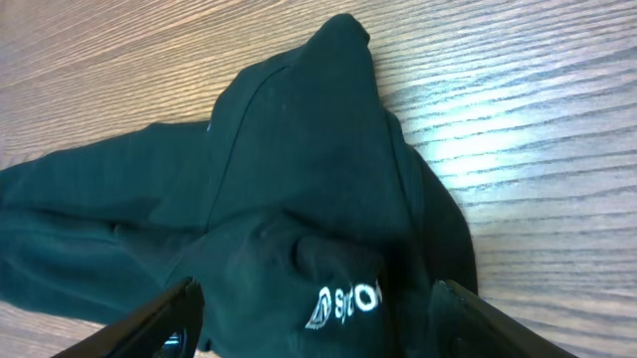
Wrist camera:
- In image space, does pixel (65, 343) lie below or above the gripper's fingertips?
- In the 2D image, pixel (65, 343) is below the gripper's fingertips.
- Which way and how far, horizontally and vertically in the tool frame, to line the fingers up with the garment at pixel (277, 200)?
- The gripper should go 1.0 inches to the left and 1.2 inches down.
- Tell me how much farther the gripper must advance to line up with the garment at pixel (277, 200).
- 4.5 inches or so.
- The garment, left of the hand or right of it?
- Going by the photo, left.
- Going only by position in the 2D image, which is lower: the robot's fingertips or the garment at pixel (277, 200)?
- In the 2D image, the robot's fingertips appear lower than the garment at pixel (277, 200).
